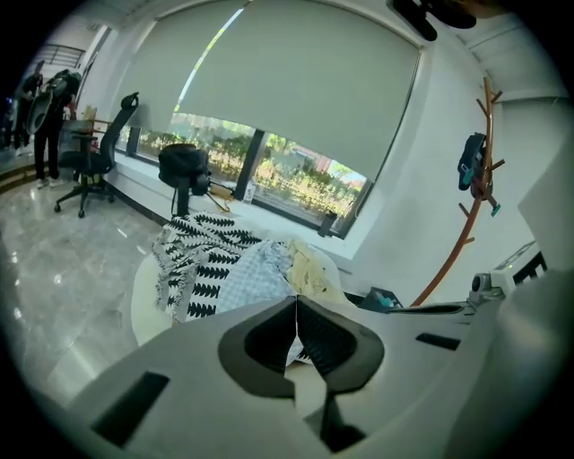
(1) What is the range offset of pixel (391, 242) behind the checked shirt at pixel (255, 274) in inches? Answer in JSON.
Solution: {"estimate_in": 16.2}
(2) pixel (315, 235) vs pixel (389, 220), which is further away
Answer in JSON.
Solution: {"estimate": "pixel (315, 235)"}
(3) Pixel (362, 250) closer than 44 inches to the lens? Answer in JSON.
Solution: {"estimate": true}
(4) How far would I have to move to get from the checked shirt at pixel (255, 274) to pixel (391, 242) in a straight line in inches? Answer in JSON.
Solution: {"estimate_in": 35.1}
